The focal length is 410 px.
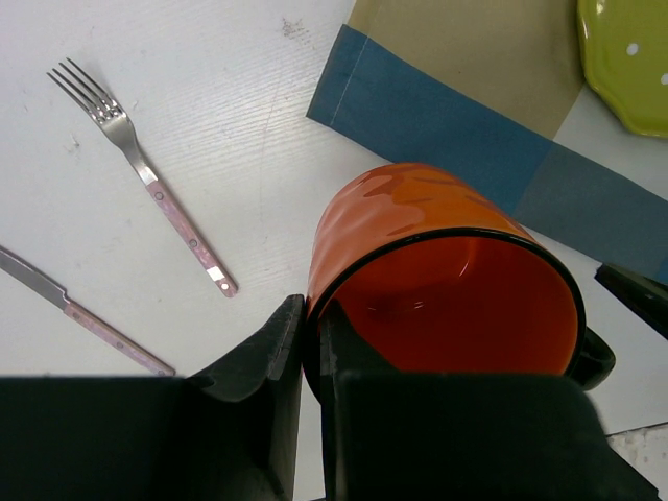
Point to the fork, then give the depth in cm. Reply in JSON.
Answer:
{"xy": [146, 177], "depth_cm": 32.4}

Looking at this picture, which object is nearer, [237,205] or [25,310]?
[237,205]

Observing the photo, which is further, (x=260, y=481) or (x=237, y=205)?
(x=237, y=205)

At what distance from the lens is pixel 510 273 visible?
16.3cm

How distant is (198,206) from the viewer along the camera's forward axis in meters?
0.335

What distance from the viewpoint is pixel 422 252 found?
0.197 metres

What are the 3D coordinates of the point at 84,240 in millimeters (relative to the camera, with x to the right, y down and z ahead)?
(-211, -15, 348)

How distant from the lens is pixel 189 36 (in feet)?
0.961

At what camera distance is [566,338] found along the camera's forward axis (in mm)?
133

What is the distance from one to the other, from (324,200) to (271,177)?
46 mm

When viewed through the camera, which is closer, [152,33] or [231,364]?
[231,364]

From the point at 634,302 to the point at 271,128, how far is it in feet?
0.848

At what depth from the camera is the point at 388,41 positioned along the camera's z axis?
288 millimetres

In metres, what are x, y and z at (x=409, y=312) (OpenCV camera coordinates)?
(0.040, 0.028, 0.205)

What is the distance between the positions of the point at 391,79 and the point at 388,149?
50 mm

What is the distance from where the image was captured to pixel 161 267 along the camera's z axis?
0.354 meters

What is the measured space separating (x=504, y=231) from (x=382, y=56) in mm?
225

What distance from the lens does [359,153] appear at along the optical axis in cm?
31.8
